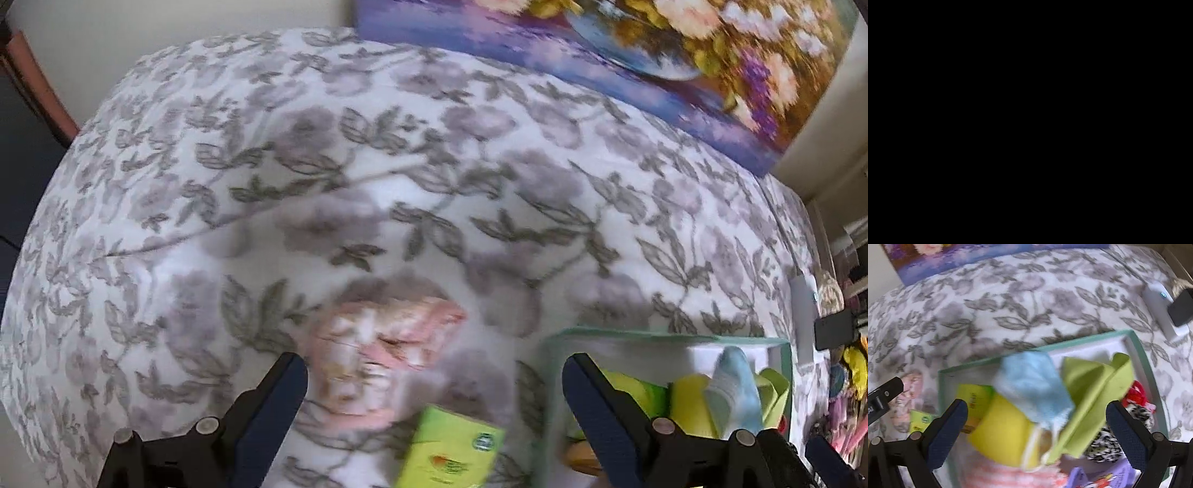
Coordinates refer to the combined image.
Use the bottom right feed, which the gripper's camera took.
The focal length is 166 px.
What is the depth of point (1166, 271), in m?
0.29
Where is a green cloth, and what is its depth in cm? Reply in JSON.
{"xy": [1097, 388], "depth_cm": 17.1}
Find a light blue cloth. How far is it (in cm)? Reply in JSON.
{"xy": [1032, 380], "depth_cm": 15.0}
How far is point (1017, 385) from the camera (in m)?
0.15
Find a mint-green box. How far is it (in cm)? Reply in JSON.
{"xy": [1147, 368], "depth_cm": 18.9}
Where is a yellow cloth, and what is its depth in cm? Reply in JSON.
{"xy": [1005, 428], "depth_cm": 14.8}
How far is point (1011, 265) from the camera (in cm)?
32.1
